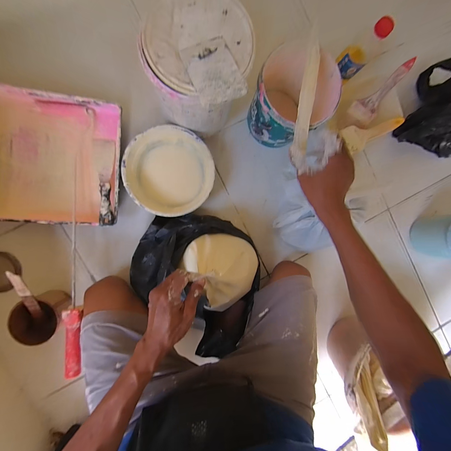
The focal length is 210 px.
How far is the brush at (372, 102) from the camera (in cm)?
52.0
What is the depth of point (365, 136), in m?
0.49
